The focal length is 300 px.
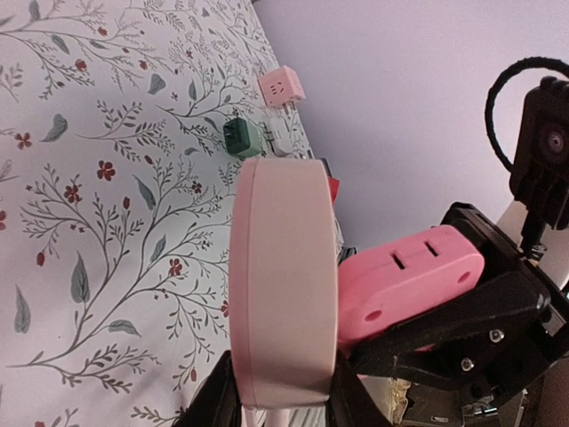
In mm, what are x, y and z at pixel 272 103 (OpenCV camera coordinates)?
(-17, -186, 512)

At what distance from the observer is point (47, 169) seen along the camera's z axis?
0.506 feet

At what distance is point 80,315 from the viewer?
5.93 inches

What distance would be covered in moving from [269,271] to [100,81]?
233 mm

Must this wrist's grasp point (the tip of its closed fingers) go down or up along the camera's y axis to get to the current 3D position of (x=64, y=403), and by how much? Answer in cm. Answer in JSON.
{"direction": "down", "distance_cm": 5.9}

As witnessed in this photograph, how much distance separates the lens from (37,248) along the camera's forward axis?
5.41 inches

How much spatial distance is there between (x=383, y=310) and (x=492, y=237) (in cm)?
8.0

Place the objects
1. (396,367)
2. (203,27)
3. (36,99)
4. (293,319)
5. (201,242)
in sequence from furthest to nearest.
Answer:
1. (203,27)
2. (201,242)
3. (36,99)
4. (396,367)
5. (293,319)

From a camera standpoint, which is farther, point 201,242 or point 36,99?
point 201,242

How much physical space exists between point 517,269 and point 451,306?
0.042 m

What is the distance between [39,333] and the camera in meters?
0.123

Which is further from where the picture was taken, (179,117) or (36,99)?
(179,117)

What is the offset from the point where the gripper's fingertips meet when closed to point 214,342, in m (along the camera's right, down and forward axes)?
(-0.061, 0.066, 0.157)

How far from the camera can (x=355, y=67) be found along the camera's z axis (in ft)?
2.180

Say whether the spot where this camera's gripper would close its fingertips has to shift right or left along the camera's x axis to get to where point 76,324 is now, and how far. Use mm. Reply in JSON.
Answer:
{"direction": "left", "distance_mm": 125}

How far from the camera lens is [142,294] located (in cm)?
20.0

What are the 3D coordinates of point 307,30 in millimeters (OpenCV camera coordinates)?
(64, -451, 675)

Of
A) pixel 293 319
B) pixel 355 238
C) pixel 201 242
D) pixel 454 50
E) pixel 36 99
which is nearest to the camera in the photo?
pixel 293 319

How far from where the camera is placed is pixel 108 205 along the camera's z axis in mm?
194

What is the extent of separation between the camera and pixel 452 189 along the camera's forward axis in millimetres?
666

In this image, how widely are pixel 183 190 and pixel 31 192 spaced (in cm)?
14.6

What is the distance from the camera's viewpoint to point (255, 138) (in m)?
0.381

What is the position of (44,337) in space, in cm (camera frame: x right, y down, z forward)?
(-13.4, 7.2, 12.4)

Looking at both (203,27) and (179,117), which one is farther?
(203,27)

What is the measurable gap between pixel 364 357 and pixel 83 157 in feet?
0.687

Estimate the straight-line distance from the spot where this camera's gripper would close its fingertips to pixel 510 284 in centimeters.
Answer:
9.2

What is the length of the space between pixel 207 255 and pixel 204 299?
0.138ft
